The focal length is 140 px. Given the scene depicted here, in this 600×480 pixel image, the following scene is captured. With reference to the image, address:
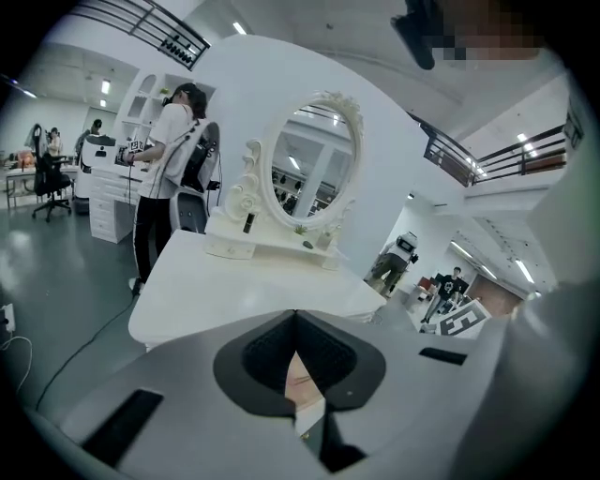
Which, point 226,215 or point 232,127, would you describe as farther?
point 232,127

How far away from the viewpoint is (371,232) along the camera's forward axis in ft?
3.212

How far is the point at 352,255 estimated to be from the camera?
1.002 metres

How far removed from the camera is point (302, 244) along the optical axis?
26.05 inches

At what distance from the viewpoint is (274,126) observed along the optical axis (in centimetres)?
43.6

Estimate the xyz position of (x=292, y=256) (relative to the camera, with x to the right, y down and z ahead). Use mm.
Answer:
(-29, 80, 679)

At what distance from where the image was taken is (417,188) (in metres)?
2.733

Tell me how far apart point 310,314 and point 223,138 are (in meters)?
1.680

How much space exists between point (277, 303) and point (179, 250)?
34.6 centimetres

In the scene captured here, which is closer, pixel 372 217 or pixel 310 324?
pixel 310 324

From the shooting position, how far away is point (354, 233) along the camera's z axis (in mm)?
953

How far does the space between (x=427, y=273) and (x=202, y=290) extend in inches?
200.11

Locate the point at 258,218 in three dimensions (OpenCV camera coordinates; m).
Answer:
(-0.166, -0.088, 0.577)

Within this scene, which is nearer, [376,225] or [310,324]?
[310,324]

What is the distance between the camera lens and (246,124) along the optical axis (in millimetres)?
1096

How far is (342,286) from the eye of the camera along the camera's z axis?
64.1cm

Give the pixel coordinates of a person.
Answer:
(173, 125)

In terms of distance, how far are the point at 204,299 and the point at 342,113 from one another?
89.2 centimetres
